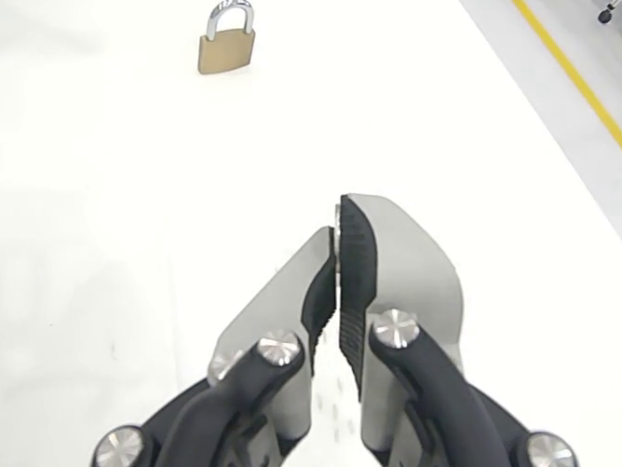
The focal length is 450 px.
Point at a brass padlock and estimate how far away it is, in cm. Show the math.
Position in the image: (226, 49)
Edge pixels: (205, 34), (254, 38)
Size in the image = √((254 - 205)² + (38 - 34)²) = 49 px
Actual size ≈ 3.8 cm
Depth = focal length · actual size / size in the image = 450 · 3.8 / 49 = 34.9 cm
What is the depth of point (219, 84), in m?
0.349
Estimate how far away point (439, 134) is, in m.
0.391
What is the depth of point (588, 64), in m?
2.102
